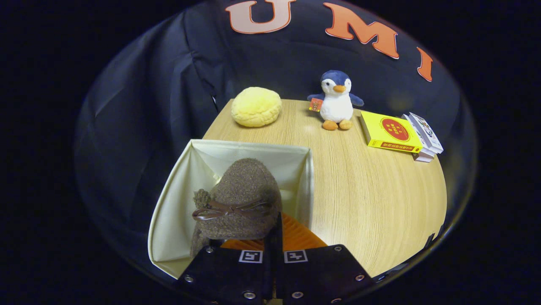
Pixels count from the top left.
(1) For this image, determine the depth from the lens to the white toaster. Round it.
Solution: I don't see the white toaster anywhere in the frame.
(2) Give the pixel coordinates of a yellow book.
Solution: [391, 131]
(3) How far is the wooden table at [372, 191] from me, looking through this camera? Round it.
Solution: 12 in
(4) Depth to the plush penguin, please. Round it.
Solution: 15 in
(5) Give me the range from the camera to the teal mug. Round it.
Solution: I can't tell, because I don't see any teal mug.
